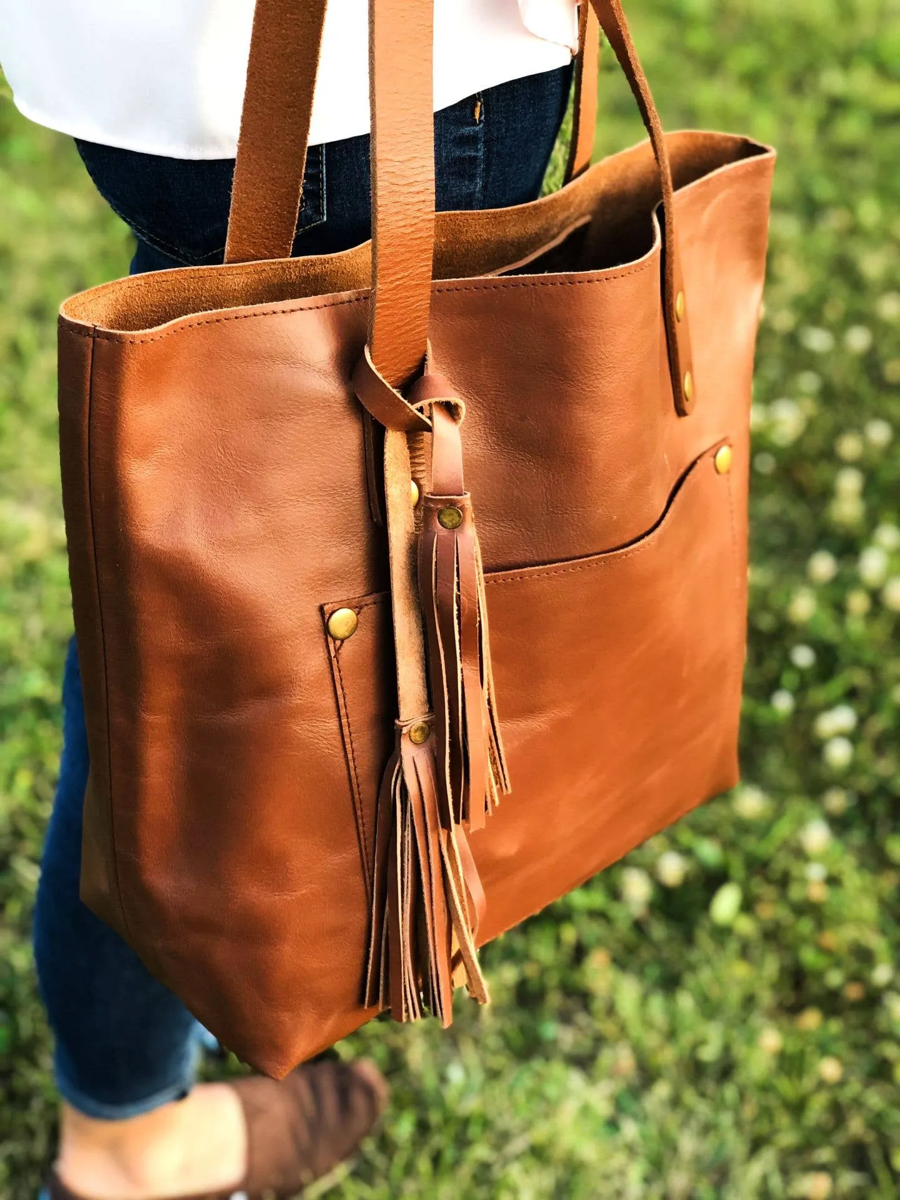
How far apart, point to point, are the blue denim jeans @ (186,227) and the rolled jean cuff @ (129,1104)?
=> Roughly 78 cm.
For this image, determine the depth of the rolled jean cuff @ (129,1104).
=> Roughly 165 cm.
